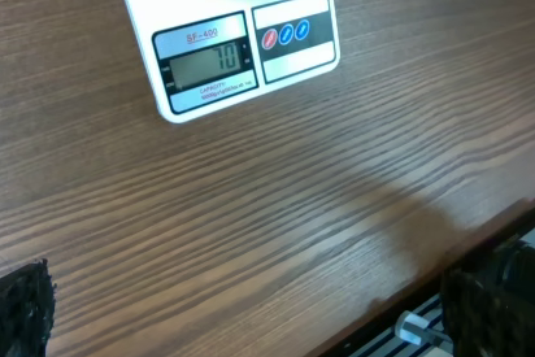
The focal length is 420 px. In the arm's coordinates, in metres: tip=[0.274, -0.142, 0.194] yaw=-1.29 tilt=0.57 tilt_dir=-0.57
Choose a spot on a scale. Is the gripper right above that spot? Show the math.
Scale: pixel (238, 42)
Going straight down, the gripper lands at: (120, 163)
Error right in the picture ≈ 0.076 m
Error up in the picture ≈ 0.084 m
Picture right, in the arm's axes = (cos(yaw), sin(yaw)) = (cos(-1.29), sin(-1.29)) = (0.277, -0.961)
Picture up, in the arm's axes = (-sin(yaw), cos(yaw)) = (0.961, 0.277)
Move = error right * picture right + error up * picture up = 0.076 * (0.277, -0.961) + 0.084 * (0.961, 0.277) = (0.102, -0.050) m
Goal = tip + move = (0.274, -0.142) + (0.102, -0.050) = (0.376, -0.192) m
Distance to move = sqrt(0.102^2 + (-0.050)^2) = 0.114 m
Lined up (within 0.02 m)? 0.114 >= 0.02, so no
